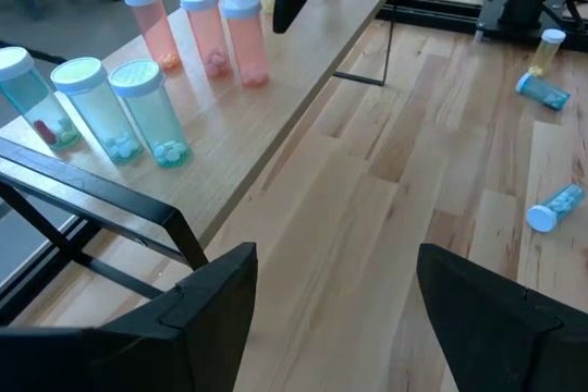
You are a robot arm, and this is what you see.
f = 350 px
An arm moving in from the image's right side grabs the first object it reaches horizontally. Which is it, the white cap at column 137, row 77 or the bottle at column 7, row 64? the white cap
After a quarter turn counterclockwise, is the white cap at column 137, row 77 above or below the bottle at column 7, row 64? above
